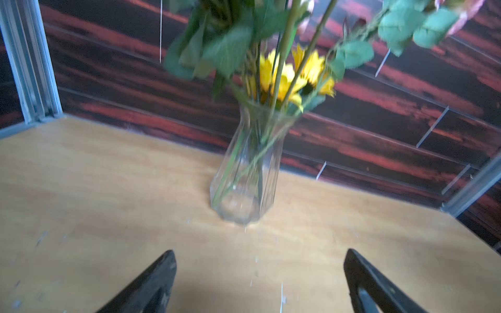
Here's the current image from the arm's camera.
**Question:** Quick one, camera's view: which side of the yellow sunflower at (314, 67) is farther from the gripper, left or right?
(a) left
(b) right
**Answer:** (b) right

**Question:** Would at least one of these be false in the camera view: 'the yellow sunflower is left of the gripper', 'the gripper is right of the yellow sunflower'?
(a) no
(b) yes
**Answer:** (b) yes

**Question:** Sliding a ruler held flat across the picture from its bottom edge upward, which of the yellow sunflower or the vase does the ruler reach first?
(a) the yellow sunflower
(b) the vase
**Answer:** (b) the vase

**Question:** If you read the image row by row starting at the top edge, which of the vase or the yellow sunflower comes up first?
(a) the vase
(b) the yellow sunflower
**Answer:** (b) the yellow sunflower

